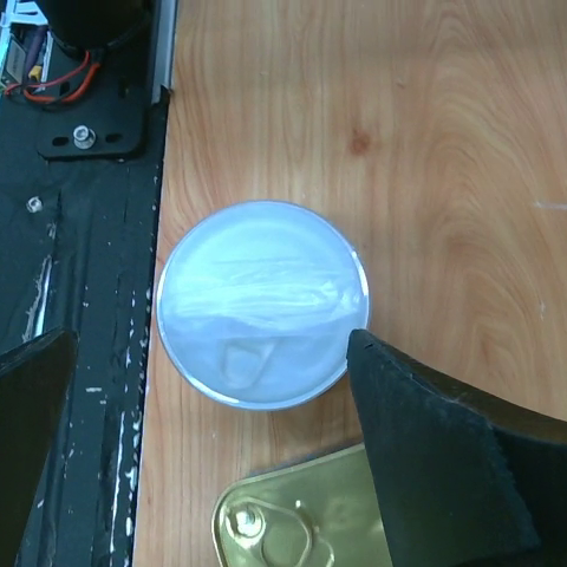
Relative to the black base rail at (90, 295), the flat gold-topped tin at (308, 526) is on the right in the image.
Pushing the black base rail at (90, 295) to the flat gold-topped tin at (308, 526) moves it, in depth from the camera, closer
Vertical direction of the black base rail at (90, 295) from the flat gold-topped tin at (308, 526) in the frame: up
